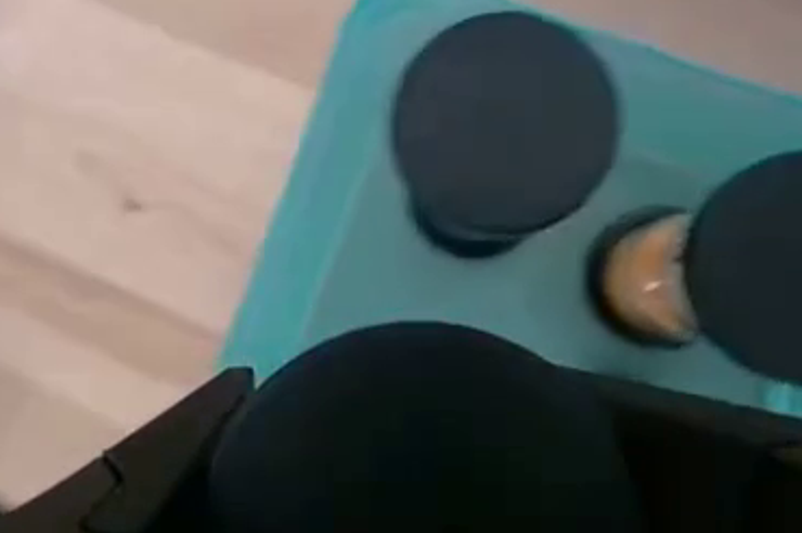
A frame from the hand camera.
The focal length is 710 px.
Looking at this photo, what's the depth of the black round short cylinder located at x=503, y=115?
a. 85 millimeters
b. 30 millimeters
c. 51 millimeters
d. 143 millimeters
d
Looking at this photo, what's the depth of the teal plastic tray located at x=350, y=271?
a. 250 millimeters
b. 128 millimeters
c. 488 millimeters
a
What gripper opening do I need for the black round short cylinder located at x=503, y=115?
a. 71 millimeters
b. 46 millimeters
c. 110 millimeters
b
